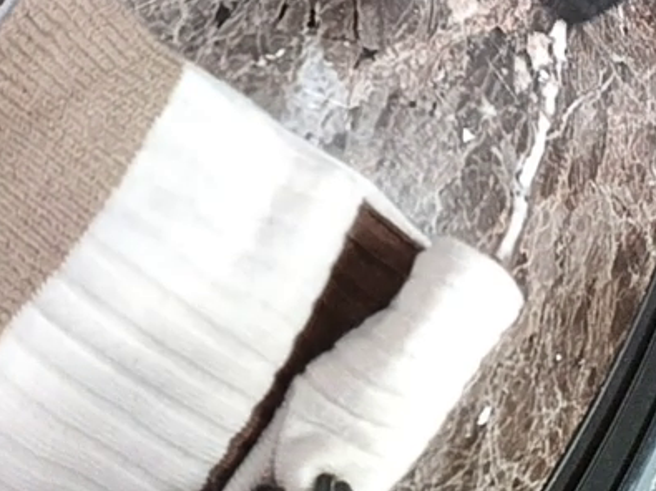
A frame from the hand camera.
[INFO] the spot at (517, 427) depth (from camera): 0.147 m
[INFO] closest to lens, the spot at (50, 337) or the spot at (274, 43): the spot at (50, 337)
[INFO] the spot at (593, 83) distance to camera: 0.171 m
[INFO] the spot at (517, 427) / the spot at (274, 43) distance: 0.116 m
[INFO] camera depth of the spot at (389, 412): 0.093 m
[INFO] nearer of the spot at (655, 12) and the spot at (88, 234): the spot at (88, 234)
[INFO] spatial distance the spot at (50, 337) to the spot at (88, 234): 0.016 m
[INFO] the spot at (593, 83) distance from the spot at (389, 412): 0.136 m
